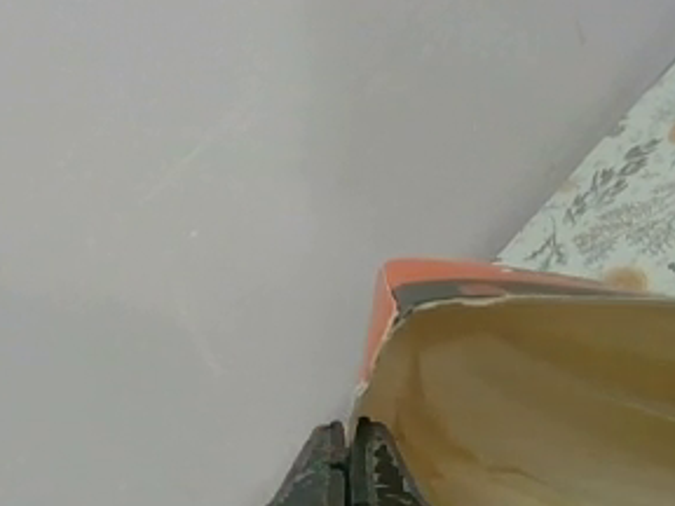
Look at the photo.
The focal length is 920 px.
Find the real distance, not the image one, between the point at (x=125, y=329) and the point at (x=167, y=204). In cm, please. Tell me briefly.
The point at (x=167, y=204) lies at a distance from the point at (x=125, y=329) of about 8.2 cm.
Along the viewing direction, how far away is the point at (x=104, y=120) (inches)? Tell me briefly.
The distance from the camera to the point at (x=104, y=120) is 21.5 in.
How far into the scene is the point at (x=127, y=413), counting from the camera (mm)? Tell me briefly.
The estimated depth of the point at (x=127, y=413) from the camera is 588 mm.
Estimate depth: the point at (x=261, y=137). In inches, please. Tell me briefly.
The distance from the camera to the point at (x=261, y=137) is 24.1 in.
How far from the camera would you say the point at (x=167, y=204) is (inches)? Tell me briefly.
The point at (x=167, y=204) appears at a camera distance of 22.8 in.
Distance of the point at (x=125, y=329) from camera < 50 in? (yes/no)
yes
